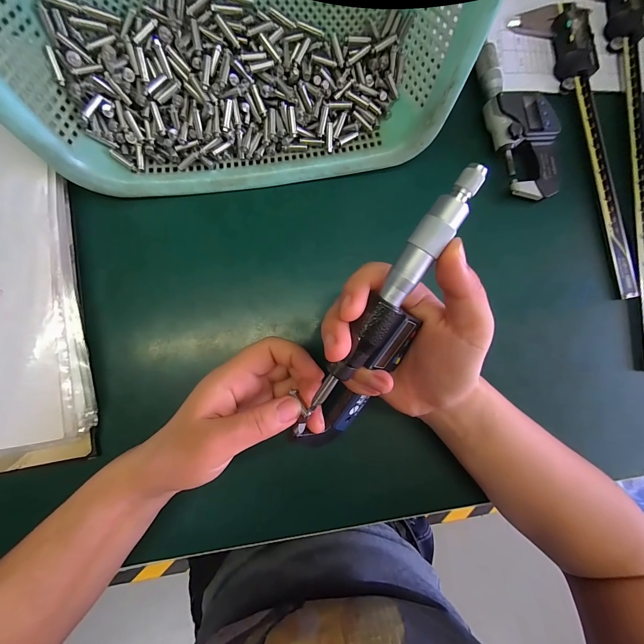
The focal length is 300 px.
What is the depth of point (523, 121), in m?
0.248
